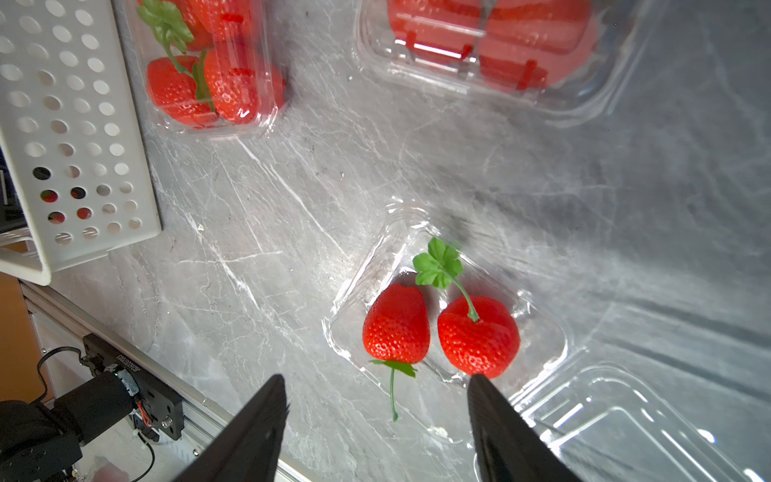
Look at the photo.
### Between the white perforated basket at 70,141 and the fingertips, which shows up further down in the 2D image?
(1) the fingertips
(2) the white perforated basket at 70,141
(1)

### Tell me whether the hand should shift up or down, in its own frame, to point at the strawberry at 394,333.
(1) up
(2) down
(2)

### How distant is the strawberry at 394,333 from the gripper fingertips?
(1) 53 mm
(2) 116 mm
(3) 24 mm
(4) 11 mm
(1)

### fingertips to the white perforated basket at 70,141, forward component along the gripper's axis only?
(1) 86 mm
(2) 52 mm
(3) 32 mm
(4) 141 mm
(4)

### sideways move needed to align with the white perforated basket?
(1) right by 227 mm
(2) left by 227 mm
(2)

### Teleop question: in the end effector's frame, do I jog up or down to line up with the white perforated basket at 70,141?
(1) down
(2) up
(2)

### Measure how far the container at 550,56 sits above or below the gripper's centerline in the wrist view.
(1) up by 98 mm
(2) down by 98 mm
(1)

